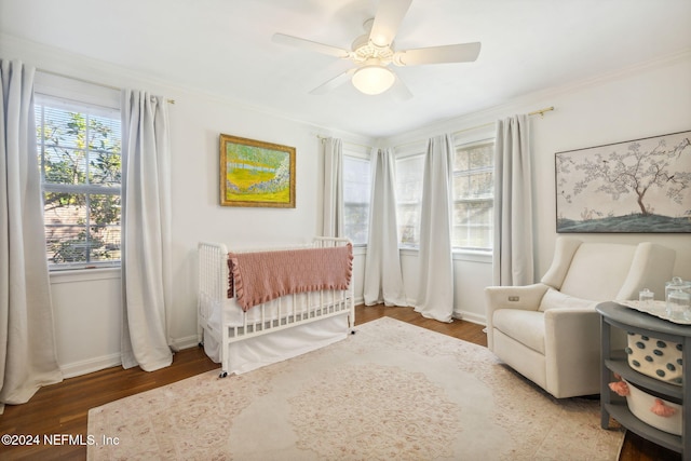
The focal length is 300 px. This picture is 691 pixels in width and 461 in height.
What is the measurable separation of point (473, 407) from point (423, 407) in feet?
1.00

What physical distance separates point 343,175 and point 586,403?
3259 millimetres

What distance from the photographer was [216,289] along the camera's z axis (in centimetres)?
238

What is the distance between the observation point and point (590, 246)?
245cm

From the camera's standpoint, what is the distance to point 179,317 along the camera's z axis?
9.02ft

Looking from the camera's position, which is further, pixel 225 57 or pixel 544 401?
pixel 225 57

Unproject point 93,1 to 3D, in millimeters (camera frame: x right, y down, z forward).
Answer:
(-1428, -1297, 1693)

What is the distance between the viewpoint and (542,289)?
8.09 feet

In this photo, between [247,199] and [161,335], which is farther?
[247,199]

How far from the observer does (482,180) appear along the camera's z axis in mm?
3498

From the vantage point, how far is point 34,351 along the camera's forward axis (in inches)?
81.8

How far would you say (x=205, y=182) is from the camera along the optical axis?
2898 millimetres

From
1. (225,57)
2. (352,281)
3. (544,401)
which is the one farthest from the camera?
(352,281)

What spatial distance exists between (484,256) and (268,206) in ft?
8.19

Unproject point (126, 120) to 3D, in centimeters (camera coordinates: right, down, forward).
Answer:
(-176, -88, 240)

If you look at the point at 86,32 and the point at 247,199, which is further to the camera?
the point at 247,199

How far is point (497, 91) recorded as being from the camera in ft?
9.36

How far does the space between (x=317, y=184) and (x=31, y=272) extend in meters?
2.67

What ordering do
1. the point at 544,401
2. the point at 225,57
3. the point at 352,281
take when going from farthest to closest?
the point at 352,281, the point at 225,57, the point at 544,401

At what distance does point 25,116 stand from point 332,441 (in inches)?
111

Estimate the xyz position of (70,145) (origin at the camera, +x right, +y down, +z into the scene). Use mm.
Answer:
(-2117, -657, 2303)

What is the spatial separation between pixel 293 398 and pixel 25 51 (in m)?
2.99

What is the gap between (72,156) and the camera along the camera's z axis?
2311 mm
